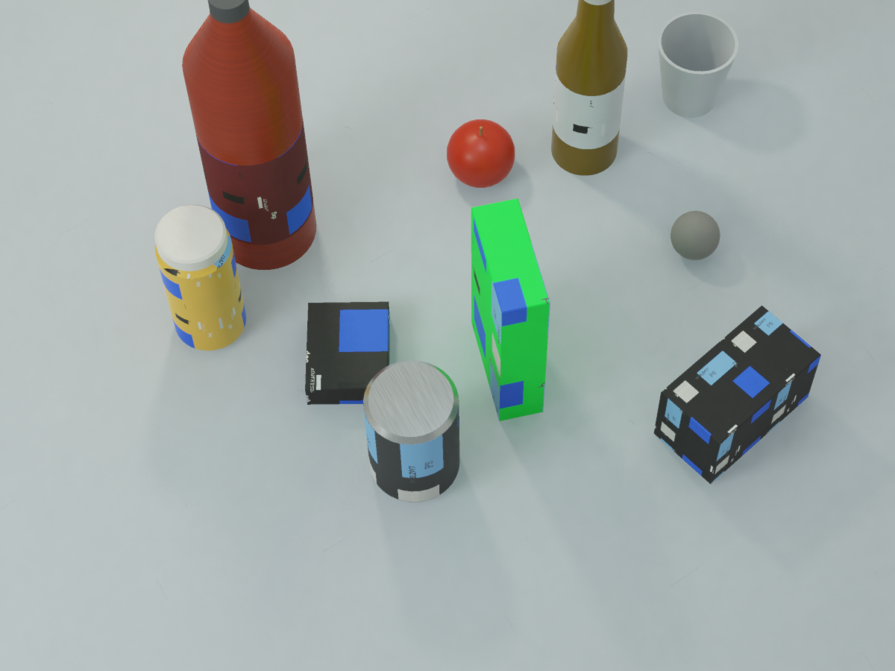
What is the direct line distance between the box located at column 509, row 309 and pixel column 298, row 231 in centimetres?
28cm
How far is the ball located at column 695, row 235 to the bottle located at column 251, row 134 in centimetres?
40cm
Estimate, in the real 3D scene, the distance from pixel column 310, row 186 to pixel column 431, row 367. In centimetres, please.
23cm
